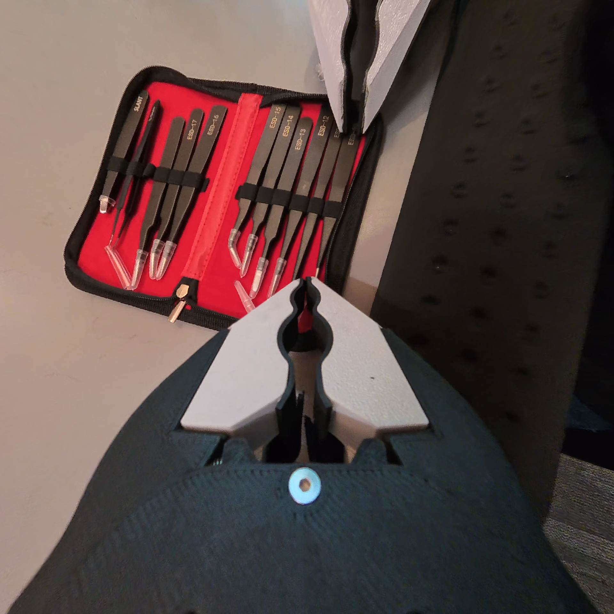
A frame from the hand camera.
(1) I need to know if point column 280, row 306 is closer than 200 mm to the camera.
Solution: Yep
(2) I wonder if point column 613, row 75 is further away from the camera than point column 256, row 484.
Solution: Yep
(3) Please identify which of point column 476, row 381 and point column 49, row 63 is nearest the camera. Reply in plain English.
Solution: Point column 476, row 381 sits closer.
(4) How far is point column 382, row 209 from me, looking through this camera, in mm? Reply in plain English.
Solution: Close to 163 mm.
